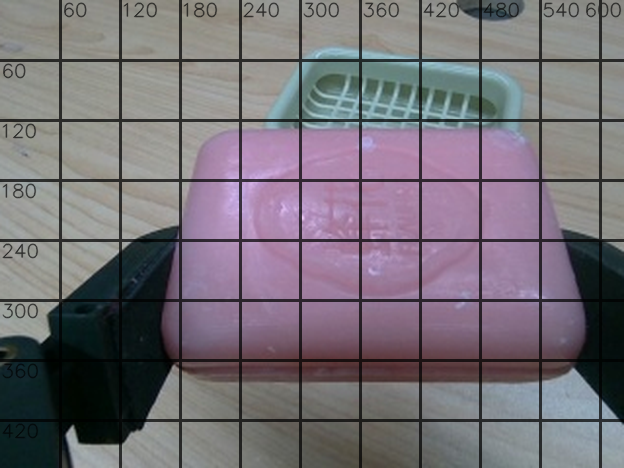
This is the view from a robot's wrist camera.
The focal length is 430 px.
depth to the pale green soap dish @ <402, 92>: 0.244 m
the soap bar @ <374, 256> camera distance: 0.077 m
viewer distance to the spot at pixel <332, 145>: 0.091 m
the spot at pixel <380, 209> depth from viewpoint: 0.082 m
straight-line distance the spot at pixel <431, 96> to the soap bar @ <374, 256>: 0.192 m
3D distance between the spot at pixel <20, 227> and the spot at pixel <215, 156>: 0.195 m
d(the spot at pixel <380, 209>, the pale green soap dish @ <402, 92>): 0.184 m
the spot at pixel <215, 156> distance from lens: 0.093 m
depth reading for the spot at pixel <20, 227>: 0.233 m
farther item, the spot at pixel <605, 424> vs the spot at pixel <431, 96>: the spot at pixel <431, 96>
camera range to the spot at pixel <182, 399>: 0.175 m
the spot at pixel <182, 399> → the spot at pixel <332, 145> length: 0.133 m
